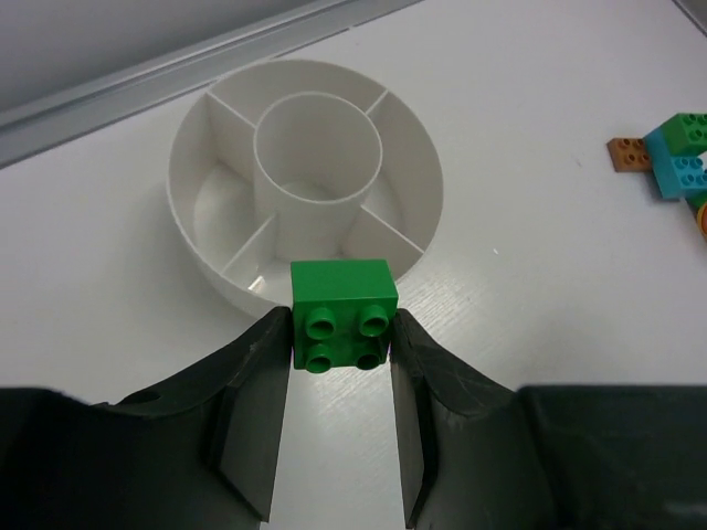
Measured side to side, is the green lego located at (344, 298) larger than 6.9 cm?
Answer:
No
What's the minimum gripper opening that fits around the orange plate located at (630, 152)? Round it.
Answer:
~3 cm
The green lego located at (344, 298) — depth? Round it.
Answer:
~13 cm
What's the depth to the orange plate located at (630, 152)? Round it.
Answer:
~39 cm
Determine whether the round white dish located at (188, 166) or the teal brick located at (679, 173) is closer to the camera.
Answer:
The round white dish
